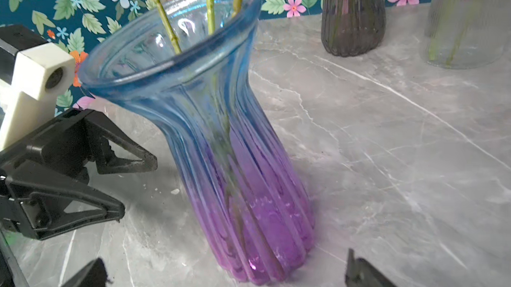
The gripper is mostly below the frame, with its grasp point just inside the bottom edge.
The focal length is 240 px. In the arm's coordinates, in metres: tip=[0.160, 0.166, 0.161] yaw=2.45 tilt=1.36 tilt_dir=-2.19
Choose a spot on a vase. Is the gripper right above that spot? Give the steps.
Vase: pixel (354, 0)
Where the gripper would land: below the image
Error right in the image ≈ 0.190 m
Error up in the image ≈ 0.366 m
Image right, in the arm's axes = (cos(yaw), sin(yaw)) = (cos(2.45), sin(2.45)) = (-0.770, 0.638)
Image up, in the arm's axes = (-sin(yaw), cos(yaw)) = (-0.638, -0.770)
Move = error right × image right + error up × image up = 0.190 × (-0.770, 0.638) + 0.366 × (-0.638, -0.770) = (-0.380, -0.161) m
New position = tip + move = (0.160, 0.166) + (-0.380, -0.161) = (-0.220, 0.005) m
Length of the move = √((-0.380)² + (-0.161)²) = 0.413 m
Lined up (within 0.02 m)? 0.413 ≥ 0.02, so no
